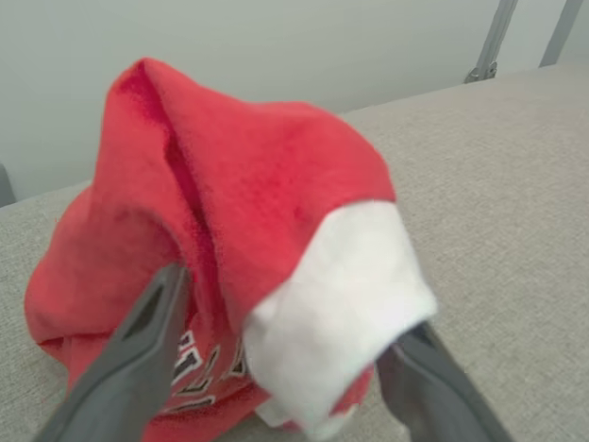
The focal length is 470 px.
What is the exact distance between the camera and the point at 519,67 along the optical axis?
3.581 feet

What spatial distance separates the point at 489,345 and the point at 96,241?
0.18 meters

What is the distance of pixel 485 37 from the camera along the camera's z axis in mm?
1062

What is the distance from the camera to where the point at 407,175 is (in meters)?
0.34

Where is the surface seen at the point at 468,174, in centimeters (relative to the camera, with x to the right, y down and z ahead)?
(12.8, -3.4, 34.8)

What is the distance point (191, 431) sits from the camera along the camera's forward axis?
0.476ft

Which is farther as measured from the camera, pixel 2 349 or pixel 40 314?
pixel 2 349

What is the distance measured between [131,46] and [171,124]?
531 mm

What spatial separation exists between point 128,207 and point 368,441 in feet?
0.43

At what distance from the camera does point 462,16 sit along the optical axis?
96.6 cm

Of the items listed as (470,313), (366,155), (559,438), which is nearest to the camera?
(366,155)

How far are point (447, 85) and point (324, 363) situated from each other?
3.596 ft

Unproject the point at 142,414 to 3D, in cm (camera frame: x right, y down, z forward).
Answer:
(-2.6, 3.3, 7.7)

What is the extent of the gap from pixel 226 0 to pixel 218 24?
3.1 centimetres

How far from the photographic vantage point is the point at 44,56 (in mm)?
521

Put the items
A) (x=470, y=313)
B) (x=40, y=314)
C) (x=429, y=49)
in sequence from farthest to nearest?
(x=429, y=49)
(x=470, y=313)
(x=40, y=314)

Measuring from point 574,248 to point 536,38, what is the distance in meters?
0.94

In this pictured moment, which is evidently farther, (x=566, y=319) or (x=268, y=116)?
(x=566, y=319)

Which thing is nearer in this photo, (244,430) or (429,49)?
(244,430)

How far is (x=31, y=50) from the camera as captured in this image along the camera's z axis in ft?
1.67

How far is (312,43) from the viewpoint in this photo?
76.0 cm

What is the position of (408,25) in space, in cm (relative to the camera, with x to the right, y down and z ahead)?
(20.8, -35.8, 88.1)

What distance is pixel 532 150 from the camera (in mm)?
390
